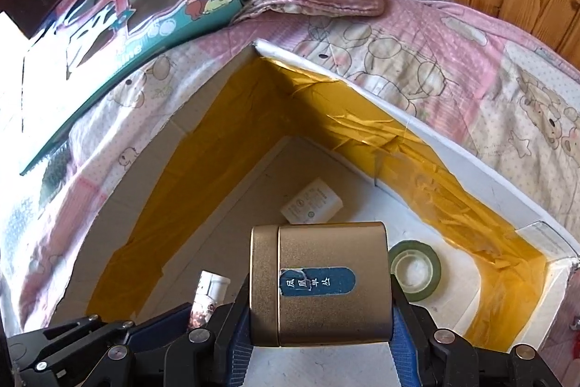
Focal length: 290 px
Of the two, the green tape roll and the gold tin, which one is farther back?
green tape roll
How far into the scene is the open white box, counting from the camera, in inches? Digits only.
4.7
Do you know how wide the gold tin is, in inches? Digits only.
2.0
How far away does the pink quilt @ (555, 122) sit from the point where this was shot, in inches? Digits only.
9.4
